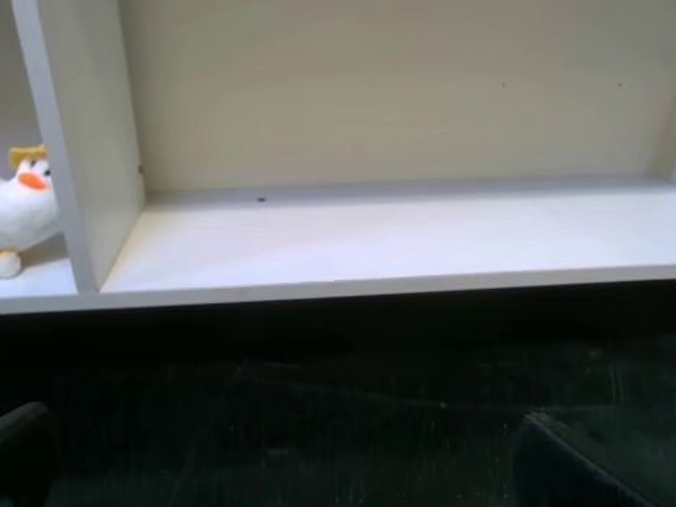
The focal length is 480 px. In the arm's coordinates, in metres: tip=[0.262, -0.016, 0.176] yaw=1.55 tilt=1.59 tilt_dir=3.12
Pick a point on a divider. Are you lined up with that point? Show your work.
Divider: pixel (71, 28)
Spot straight below the gripper: below the picture
Gap right in the picture ≈ -0.128 m
Gap up in the picture ≈ 0.236 m
Picture right, in the arm's axes = (cos(yaw), sin(yaw)) = (cos(1.55), sin(1.55)) = (0.021, 1.000)
Picture up, in the arm's axes = (-sin(yaw), cos(yaw)) = (-1.000, 0.021)
Move = gap right × picture right + gap up × picture up = -0.128 × (0.021, 1.000) + 0.236 × (-1.000, 0.021) = (-0.239, -0.123) m
Target = tip + move = (0.262, -0.016) + (-0.239, -0.123) = (0.023, -0.139) m
Distance to move = √((-0.239)² + (-0.123)²) = 0.269 m
Lined up (within 0.02 m)? 0.269 ≥ 0.02, so no
